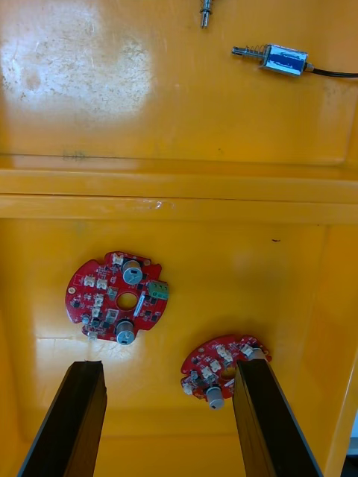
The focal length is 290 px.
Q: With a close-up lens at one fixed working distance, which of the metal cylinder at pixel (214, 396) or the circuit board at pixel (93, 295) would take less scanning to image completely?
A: The metal cylinder
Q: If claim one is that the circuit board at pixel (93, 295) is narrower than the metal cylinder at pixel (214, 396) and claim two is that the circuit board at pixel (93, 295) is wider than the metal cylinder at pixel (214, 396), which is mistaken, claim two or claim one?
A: Claim one
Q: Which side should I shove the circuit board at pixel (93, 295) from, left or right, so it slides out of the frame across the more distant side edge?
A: Left
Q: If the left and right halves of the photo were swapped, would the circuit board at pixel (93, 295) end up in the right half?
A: Yes
